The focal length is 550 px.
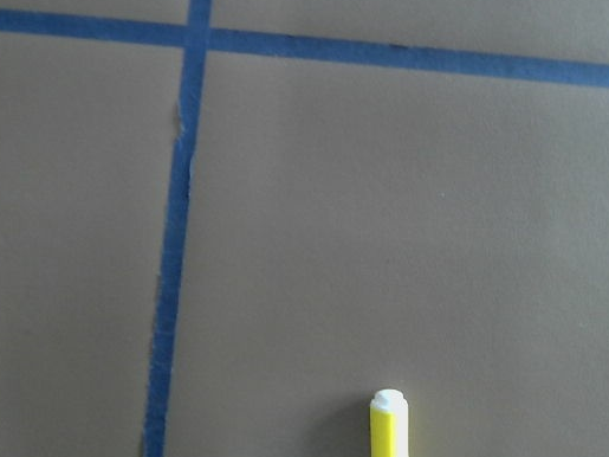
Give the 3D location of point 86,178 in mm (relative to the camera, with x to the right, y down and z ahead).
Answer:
(-98, -23, 243)

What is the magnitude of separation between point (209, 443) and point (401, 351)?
0.096m

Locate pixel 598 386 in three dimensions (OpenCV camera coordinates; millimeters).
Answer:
(130, 70, 245)

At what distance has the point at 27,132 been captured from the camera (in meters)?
0.242

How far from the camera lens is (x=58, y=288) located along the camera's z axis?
0.798 ft

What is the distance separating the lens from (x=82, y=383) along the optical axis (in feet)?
0.799

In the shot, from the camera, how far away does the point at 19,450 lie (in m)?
0.243

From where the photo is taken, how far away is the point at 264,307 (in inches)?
9.61

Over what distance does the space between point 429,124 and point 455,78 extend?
2.3 centimetres

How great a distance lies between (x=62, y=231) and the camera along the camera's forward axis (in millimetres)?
243

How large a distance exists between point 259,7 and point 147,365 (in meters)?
0.167

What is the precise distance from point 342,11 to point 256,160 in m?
0.076

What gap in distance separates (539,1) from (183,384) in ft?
0.758

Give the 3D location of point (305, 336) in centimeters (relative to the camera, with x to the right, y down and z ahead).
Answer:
(0.0, 4.8, 24.4)

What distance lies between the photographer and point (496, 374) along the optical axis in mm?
245

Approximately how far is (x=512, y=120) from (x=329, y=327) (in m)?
0.122

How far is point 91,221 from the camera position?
243 millimetres

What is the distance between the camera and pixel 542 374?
24.5cm
